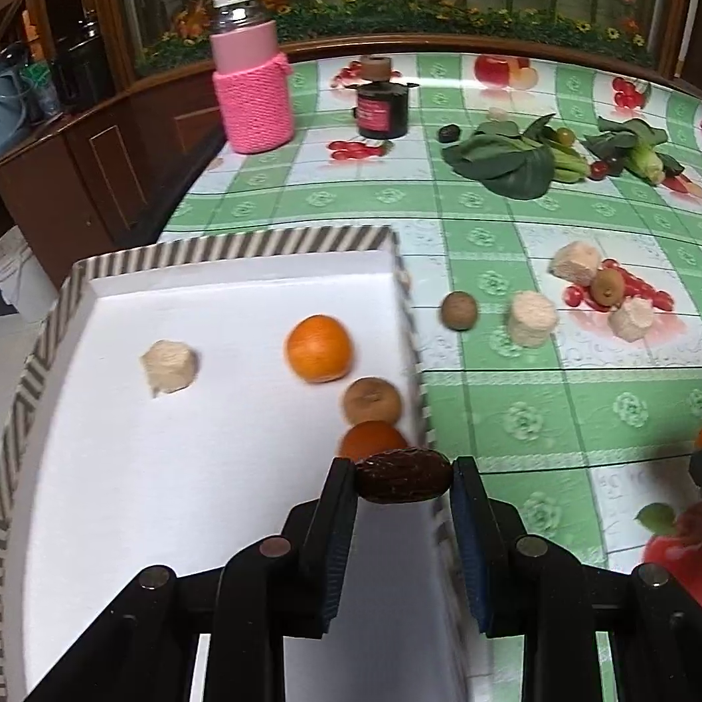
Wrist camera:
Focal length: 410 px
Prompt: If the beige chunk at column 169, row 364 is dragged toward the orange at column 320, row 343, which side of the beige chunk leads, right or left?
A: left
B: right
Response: B

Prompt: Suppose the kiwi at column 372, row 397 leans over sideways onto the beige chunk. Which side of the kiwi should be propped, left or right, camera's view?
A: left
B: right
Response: A

